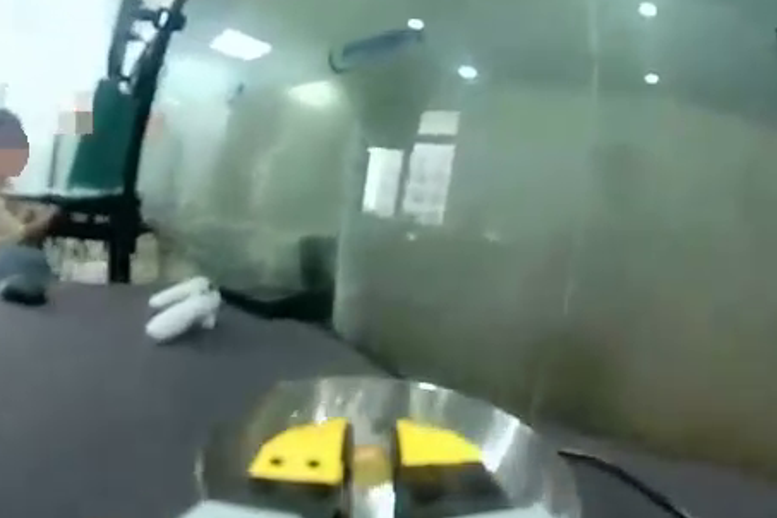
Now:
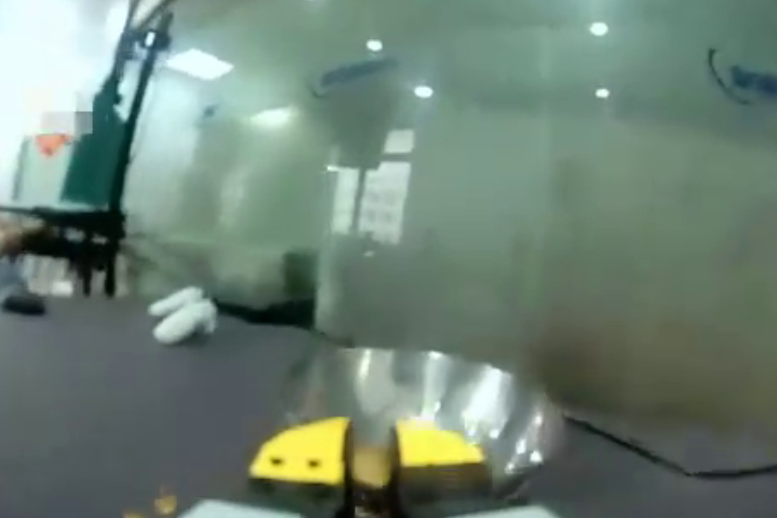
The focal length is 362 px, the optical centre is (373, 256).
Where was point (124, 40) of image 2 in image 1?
[123, 20]
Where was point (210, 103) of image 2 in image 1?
[239, 81]
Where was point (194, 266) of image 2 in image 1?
[219, 249]
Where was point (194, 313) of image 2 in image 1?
[196, 306]
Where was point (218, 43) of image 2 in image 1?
[245, 21]
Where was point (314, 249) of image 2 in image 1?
[333, 237]
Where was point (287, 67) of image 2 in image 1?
[314, 44]
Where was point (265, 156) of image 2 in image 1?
[295, 136]
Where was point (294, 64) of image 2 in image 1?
[321, 40]
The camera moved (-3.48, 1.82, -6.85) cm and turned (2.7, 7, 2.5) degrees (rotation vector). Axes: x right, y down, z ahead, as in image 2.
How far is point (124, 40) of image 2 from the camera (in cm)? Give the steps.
In image 1: (123, 20)
Lens distortion: too large to triangulate
Estimated depth: about 45.5 cm
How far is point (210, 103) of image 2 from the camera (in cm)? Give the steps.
In image 1: (239, 81)
Lens distortion: too large to triangulate
Estimated depth: about 108.8 cm
